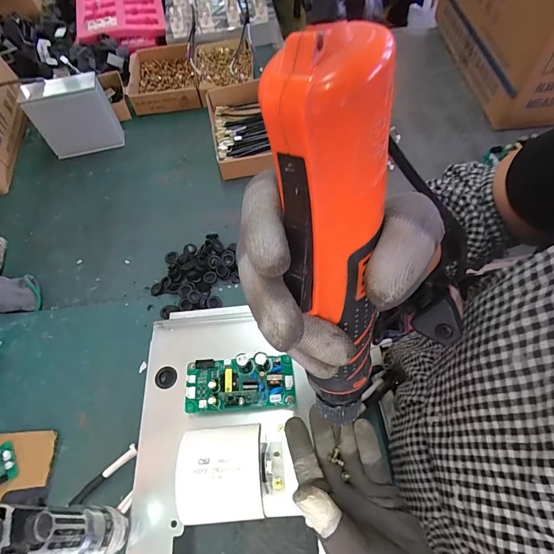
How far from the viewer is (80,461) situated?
0.52 metres

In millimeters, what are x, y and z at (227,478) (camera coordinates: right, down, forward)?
(-42, 169, 295)

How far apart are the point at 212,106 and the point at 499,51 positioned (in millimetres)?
720

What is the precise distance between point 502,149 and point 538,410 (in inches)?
27.23

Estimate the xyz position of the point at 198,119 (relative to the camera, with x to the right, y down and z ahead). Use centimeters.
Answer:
(-19.9, -40.0, 89.0)

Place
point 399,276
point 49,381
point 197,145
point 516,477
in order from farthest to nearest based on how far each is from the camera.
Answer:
point 197,145 → point 49,381 → point 516,477 → point 399,276

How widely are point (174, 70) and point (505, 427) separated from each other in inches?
42.57

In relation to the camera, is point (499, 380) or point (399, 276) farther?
point (499, 380)

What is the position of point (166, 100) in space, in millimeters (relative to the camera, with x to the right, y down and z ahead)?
(-276, -439, 876)

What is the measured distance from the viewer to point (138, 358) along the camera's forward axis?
58.4cm

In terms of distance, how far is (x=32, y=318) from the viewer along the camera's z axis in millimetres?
632

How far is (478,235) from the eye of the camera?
0.29 meters

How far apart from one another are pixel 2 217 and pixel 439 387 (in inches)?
35.22

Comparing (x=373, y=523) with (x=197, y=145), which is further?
(x=197, y=145)

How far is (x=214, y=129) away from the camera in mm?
833

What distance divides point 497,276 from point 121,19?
1.25m

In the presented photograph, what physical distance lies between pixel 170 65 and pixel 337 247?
41.92 inches

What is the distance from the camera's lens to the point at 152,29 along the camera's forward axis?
3.348 ft

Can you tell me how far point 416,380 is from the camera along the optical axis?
16.69 inches

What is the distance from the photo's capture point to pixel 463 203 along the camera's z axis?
0.28 meters

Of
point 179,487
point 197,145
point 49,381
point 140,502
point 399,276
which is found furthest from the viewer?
point 197,145

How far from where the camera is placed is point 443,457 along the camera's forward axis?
0.29 metres

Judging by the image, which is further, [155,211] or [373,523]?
[155,211]
